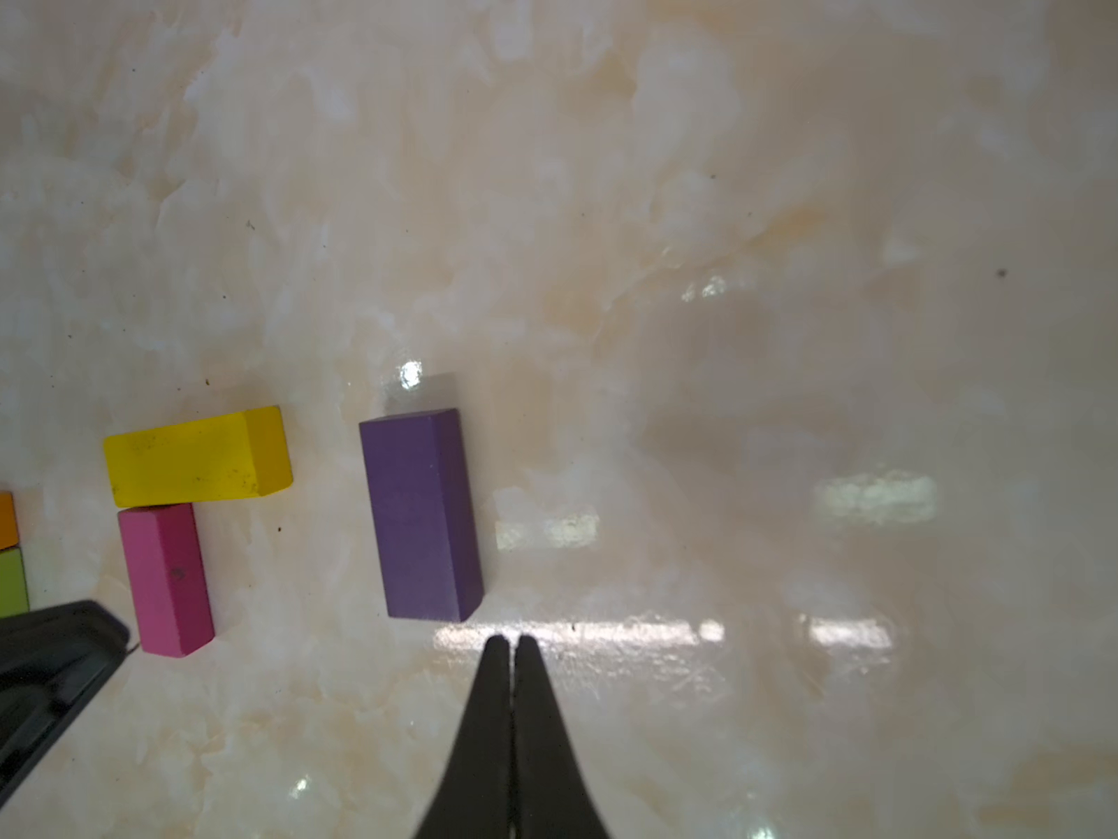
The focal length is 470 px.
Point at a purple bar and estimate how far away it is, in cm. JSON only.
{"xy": [411, 444], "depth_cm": 14.5}
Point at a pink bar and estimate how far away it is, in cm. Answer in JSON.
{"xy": [159, 534], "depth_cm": 19.4}
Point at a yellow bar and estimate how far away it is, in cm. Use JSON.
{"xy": [215, 459], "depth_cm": 17.7}
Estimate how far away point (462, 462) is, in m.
0.154
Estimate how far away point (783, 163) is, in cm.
11.6
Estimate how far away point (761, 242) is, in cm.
11.9
